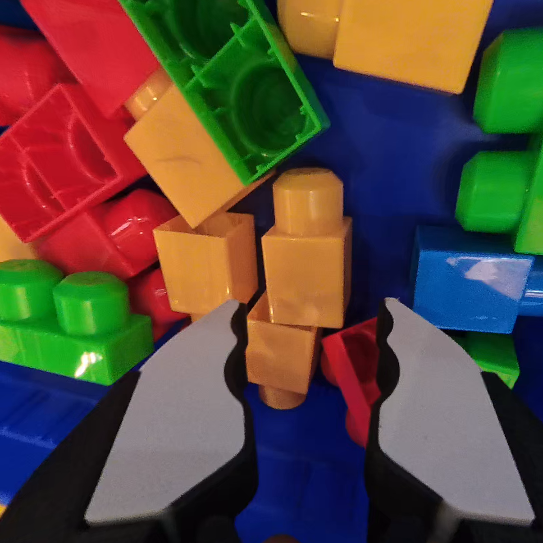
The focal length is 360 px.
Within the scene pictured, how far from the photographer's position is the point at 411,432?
0.222 feet

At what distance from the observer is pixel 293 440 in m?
0.170

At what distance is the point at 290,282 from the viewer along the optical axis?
0.145m

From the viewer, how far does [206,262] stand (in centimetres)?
15.4

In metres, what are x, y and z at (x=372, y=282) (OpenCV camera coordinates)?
(0.049, 0.006, 0.168)

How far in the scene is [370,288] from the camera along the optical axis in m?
0.169

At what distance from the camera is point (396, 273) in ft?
0.532

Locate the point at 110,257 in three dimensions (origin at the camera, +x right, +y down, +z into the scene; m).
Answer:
(-0.068, -0.004, 0.170)

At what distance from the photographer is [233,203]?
0.533ft

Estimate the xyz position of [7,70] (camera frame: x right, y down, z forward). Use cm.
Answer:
(-9.0, -6.7, 15.4)

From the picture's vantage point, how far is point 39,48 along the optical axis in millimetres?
155

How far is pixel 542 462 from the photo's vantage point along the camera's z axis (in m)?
0.058
